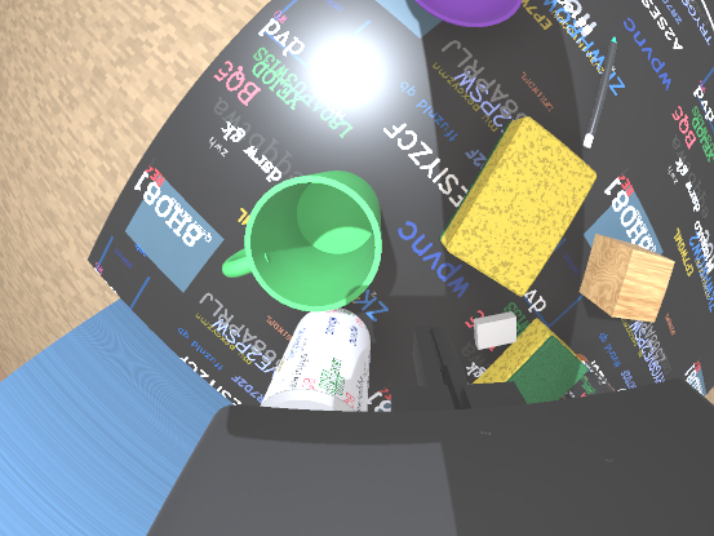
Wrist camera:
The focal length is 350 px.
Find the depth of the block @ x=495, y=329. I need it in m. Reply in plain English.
The block @ x=495, y=329 sits 0.277 meters from the camera.
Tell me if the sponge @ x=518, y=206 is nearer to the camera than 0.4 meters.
Yes
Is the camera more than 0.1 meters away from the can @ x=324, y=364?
Yes
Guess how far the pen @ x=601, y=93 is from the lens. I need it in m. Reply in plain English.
The image puts the pen @ x=601, y=93 at a depth of 0.217 meters.
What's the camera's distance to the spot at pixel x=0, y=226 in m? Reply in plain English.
From the look of it, the spot at pixel x=0, y=226 is 1.041 meters from the camera.
